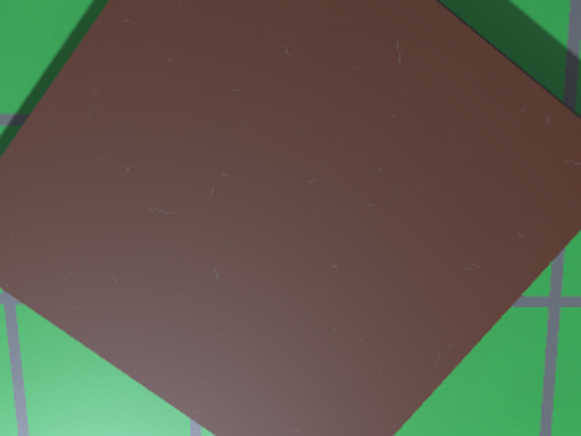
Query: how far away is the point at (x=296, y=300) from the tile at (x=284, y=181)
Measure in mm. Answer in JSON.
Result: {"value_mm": 26}
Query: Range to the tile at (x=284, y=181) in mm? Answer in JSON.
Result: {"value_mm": 240}
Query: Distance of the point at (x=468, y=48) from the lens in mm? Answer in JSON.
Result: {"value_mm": 230}
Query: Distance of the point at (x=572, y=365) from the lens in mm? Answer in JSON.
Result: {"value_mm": 257}
